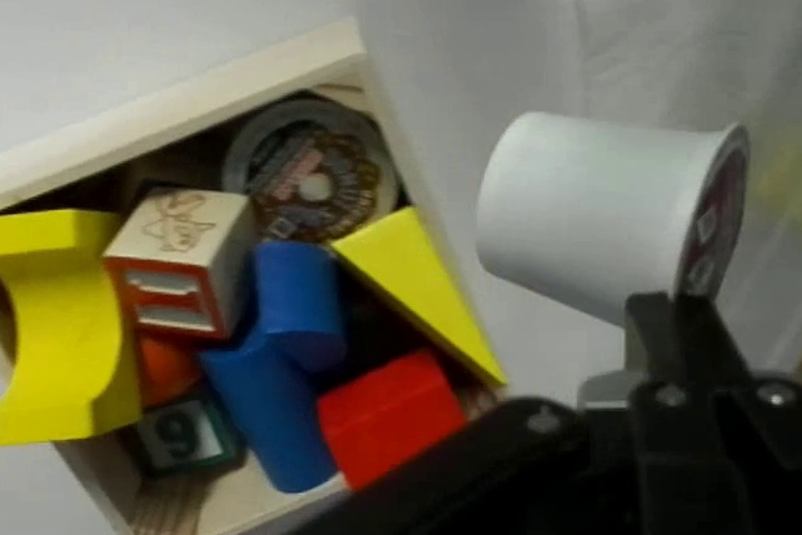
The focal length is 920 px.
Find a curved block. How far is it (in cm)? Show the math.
Pixel: (71, 399)
Endpoints: (42, 213), (64, 439)
Span in the image = sqrt((64 - 42)^2 + (439 - 213)^2) = 227 px
Physical span: about 5.9 cm
Depth = focal length * physical span / span in the image = 920 * 5.9 / 227 = 23.9 cm
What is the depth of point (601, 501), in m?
0.122
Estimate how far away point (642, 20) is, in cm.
31.9
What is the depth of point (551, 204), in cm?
18.4
